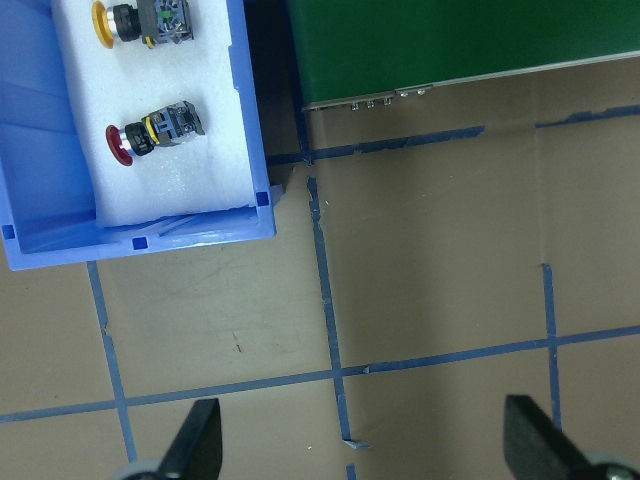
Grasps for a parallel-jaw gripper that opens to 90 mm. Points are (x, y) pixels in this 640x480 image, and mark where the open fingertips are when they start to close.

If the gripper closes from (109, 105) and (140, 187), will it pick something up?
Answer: Yes

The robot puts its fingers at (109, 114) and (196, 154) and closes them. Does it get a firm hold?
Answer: Yes

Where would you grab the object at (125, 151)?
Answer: [[125, 167], [192, 97]]

